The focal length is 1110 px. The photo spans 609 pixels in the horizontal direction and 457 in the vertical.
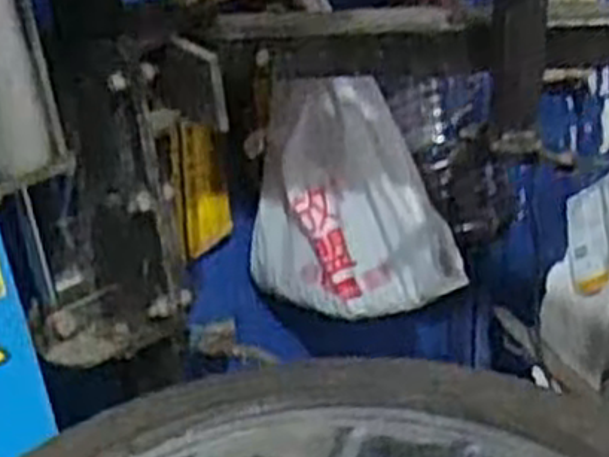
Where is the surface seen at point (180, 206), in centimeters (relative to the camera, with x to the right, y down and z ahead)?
(-14.0, -2.5, 126.8)

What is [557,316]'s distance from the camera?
70.15 inches

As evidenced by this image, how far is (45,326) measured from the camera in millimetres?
1072

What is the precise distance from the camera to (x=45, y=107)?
0.965 m

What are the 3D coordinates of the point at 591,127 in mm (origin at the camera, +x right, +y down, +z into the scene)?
(421, -147, 1638)

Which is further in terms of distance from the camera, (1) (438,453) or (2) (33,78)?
(2) (33,78)

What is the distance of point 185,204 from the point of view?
127.1 centimetres

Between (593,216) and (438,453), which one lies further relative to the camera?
(593,216)

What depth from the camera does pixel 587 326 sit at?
6.284ft

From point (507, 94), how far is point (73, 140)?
1.264 ft

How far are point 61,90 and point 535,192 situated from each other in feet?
2.671

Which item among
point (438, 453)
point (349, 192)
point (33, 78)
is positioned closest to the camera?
point (438, 453)

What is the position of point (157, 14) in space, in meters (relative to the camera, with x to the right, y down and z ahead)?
(-0.129, -0.187, 0.999)

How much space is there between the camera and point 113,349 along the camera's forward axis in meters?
1.098

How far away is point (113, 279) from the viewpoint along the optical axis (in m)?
1.091

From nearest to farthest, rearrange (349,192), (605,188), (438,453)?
(438,453), (349,192), (605,188)

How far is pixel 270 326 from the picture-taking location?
140.0 centimetres

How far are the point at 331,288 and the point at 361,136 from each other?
0.624 feet

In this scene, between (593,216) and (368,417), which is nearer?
(368,417)

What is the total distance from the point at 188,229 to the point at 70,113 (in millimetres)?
324

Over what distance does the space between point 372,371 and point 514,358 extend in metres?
0.906

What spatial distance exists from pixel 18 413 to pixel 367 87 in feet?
1.653

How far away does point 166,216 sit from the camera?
1032 millimetres
